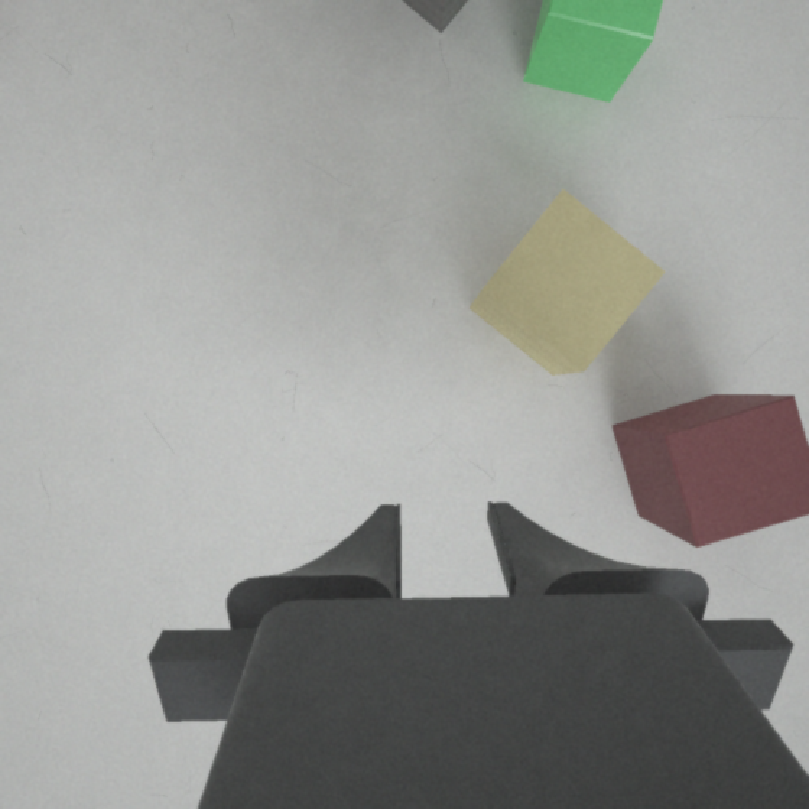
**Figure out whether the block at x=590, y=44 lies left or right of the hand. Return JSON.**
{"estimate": "right"}

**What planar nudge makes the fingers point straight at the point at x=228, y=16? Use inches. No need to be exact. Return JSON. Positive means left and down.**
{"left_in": 2, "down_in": -5}

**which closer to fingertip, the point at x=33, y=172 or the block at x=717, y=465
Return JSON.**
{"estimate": "block at x=717, y=465"}

